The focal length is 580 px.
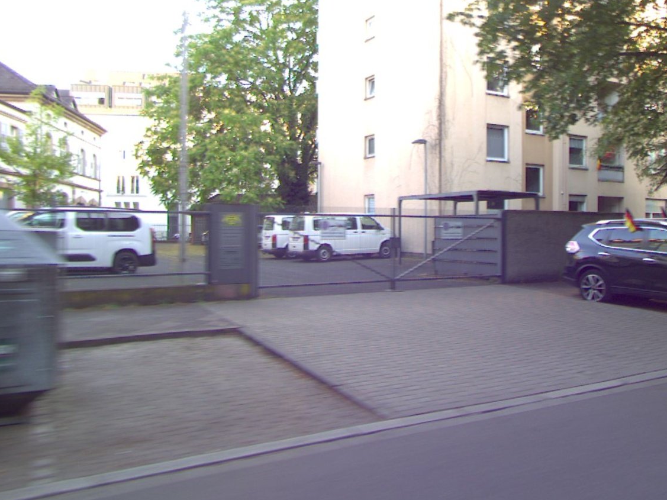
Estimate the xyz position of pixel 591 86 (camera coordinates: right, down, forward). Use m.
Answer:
(5.38, -3.28, 11.78)

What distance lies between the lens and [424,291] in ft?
39.1

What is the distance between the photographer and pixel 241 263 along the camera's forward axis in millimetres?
11142

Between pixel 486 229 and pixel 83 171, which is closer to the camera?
pixel 486 229

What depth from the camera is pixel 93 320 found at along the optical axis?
337 inches

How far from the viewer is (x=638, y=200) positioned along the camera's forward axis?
98.2 feet

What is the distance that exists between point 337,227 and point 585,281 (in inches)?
209

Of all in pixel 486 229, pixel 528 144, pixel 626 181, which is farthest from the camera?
pixel 626 181

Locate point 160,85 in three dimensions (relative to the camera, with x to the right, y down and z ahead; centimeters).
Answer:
(-1189, -1096, 4030)

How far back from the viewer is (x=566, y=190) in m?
27.5

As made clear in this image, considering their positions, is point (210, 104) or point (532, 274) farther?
point (210, 104)

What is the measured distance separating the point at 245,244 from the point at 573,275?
6843mm

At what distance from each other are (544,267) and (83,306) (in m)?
11.0

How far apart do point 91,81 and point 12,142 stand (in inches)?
1392

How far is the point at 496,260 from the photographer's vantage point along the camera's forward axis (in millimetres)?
14184

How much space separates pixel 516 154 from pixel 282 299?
59.7ft

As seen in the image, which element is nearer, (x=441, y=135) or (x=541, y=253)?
(x=541, y=253)

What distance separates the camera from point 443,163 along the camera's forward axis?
2378 cm

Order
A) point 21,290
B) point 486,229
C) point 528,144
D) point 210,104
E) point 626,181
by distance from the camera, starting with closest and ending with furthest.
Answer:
point 21,290, point 486,229, point 528,144, point 626,181, point 210,104

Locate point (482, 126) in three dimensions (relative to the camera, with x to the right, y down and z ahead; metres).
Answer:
(6.44, -5.13, 24.69)

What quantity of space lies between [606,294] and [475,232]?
10.6 feet

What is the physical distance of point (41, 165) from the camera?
31.3 m

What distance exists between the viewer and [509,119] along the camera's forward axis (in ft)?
83.2
